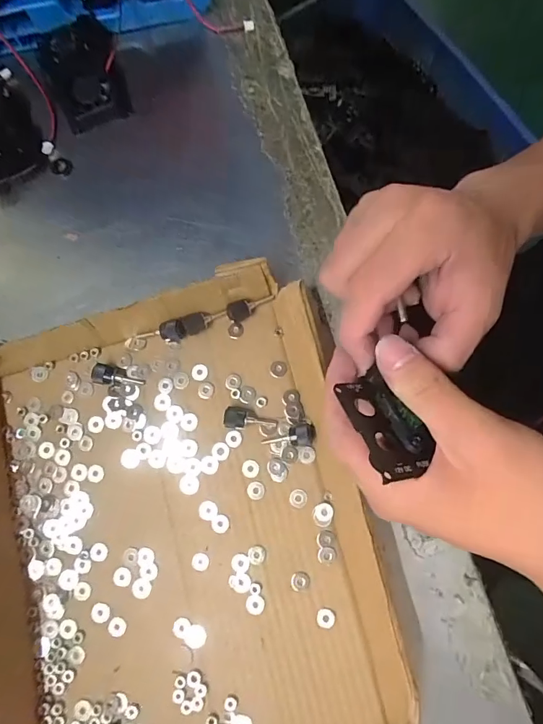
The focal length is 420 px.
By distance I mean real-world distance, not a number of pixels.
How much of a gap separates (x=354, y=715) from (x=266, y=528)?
0.400 ft

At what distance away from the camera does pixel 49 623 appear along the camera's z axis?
0.941ft

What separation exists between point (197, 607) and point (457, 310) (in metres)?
0.247

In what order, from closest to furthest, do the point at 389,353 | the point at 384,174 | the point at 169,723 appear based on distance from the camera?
the point at 389,353 → the point at 169,723 → the point at 384,174

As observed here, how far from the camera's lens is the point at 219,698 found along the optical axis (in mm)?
271

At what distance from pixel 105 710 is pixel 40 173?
39.8 centimetres

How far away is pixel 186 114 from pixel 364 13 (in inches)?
33.19

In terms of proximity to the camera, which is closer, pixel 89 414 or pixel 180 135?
pixel 89 414

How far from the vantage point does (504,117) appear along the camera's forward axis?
0.860m

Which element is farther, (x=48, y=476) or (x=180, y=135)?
(x=180, y=135)

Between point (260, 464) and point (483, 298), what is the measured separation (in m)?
0.177

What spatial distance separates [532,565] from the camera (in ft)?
0.583

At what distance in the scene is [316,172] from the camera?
340mm

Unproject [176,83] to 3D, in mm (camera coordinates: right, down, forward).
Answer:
(-80, -233, 359)

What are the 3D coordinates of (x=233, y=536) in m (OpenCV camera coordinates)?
(-0.026, 0.119, 0.290)

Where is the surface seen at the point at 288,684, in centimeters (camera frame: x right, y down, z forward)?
(1.1, 20.4, 26.7)

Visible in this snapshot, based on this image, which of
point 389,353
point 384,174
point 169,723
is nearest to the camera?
point 389,353

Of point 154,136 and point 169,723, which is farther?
point 154,136

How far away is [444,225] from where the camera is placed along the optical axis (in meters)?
0.182

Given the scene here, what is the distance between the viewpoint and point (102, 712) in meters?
0.274

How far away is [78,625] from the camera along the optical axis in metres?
0.287

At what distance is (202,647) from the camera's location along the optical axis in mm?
278

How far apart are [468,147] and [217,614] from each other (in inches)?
39.33
